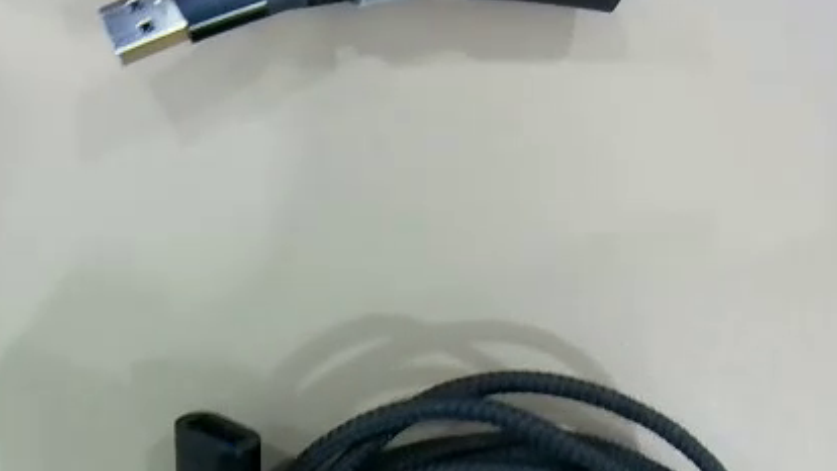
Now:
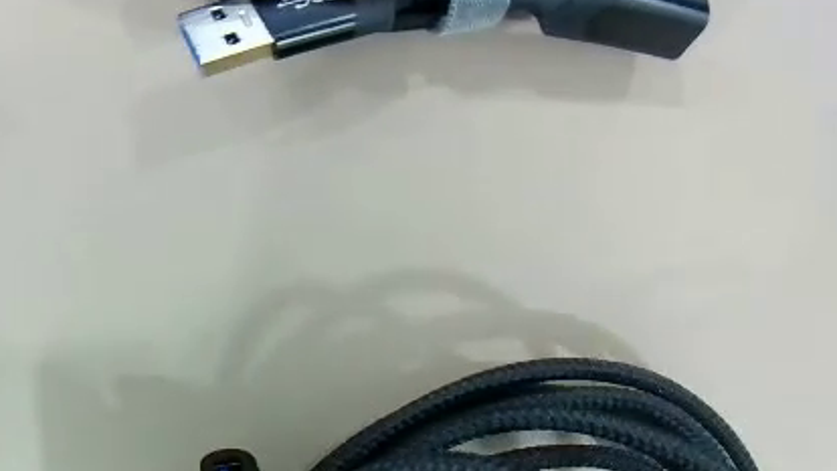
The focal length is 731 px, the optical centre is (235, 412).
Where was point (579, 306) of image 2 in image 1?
[528, 268]
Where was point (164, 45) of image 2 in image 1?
[95, 38]
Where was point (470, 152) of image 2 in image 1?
[403, 120]
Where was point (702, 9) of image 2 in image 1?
out of view
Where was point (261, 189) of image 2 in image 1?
[198, 168]
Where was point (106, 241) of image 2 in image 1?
[56, 227]
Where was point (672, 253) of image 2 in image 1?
[626, 211]
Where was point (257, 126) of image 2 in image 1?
[191, 108]
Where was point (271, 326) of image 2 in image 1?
[217, 301]
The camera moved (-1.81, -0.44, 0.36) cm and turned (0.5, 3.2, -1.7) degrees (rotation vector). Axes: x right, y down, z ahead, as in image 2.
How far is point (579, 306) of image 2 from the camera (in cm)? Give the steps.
Same point in image 1: (528, 268)
Lens distortion: too large to triangulate
Depth: about 13.7 cm
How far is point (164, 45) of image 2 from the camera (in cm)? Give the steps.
Same point in image 1: (95, 38)
Lens distortion: too large to triangulate
Depth: about 12.2 cm
